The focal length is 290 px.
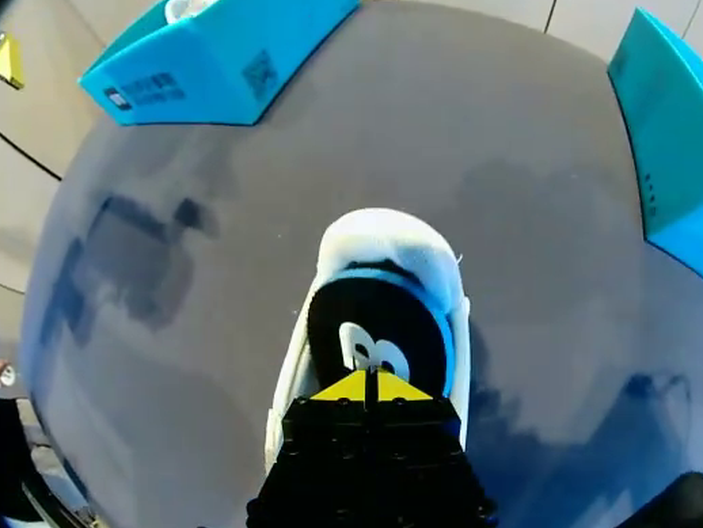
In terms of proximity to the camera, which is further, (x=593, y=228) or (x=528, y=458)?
(x=593, y=228)

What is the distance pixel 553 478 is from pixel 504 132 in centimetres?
29.9

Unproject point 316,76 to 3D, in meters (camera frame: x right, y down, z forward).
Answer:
(-0.042, -0.209, 0.269)

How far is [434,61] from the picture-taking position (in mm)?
251

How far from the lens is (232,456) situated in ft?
0.582

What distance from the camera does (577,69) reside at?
0.225 m

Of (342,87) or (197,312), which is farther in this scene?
(342,87)

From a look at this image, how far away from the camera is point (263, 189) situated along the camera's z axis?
23.5cm

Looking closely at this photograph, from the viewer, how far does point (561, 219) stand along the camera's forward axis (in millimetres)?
184

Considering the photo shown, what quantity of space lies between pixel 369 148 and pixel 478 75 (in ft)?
0.525

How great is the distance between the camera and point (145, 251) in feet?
0.805

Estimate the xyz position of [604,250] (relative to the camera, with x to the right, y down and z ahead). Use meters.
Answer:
(0.210, -0.012, 0.169)

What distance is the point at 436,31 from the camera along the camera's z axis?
0.887 feet

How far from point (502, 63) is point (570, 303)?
278 millimetres

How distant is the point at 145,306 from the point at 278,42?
29.9 cm

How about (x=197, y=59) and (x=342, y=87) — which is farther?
(x=342, y=87)

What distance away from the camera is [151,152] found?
0.292 m
